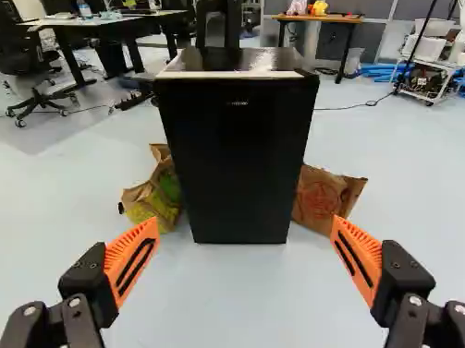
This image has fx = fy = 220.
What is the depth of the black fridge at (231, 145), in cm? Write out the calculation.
Actual span ~ 44.2 cm
Endpoints: (169, 145), (305, 145)
Span in the image = 305 - 169 = 136 px
Depth = focal length * actual span / span in the image = 220 * 44.2 / 136 = 71.5 cm
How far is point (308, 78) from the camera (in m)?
0.592
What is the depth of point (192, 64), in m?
0.715
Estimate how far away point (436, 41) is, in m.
2.046
